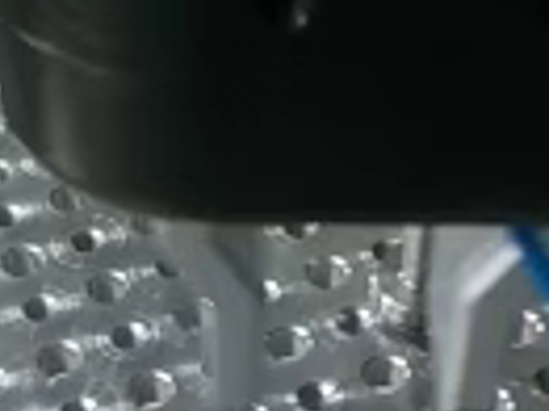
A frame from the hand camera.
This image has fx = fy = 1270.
Input: depth from camera for the spot at pixel (x=366, y=299)
a. 41.8 centimetres b. 25.3 centimetres
Output: b
Input: If I'm looking through this camera, how far away is the spot at pixel (x=345, y=262)?
a. 56.5 centimetres b. 26.0 centimetres
Output: b
Input: Compute the depth of the spot at pixel (x=98, y=387) in camera coordinates.
a. 11.5 centimetres b. 5.5 centimetres c. 24.0 centimetres d. 2.6 centimetres
Output: c
Input: Which of the two, the spot at pixel (x=2, y=392) or the spot at pixel (x=35, y=186), is further from the camera?
a. the spot at pixel (x=2, y=392) b. the spot at pixel (x=35, y=186)
Output: b
Input: If I'm looking through this camera, how far away is the spot at pixel (x=546, y=345)?
a. 41.1 centimetres b. 24.2 centimetres
Output: b
Input: Camera distance of the spot at pixel (x=81, y=295)?
a. 25.6 centimetres b. 12.4 centimetres c. 6.0 centimetres
Output: a
